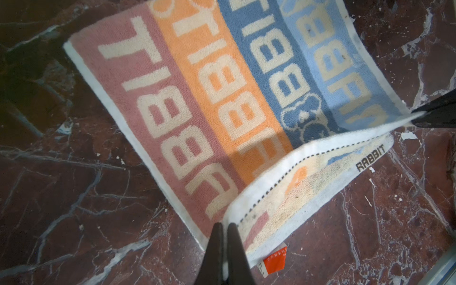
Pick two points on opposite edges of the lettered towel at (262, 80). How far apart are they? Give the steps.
True size ≈ 26.8 cm
Endpoints: (144, 163), (350, 20)
Size in pixels = √((350 − 144)² + (163 − 20)²) = 251 px
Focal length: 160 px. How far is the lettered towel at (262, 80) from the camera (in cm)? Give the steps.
Depth = focal length × true size ÷ size in pixels = 160 × 26.8 ÷ 251 = 17.1 cm
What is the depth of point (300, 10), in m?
0.177
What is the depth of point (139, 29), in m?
0.146
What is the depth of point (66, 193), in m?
0.135
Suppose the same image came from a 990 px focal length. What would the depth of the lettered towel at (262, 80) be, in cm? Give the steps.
Depth = focal length × true size ÷ size in pixels = 990 × 26.8 ÷ 251 = 105.7 cm
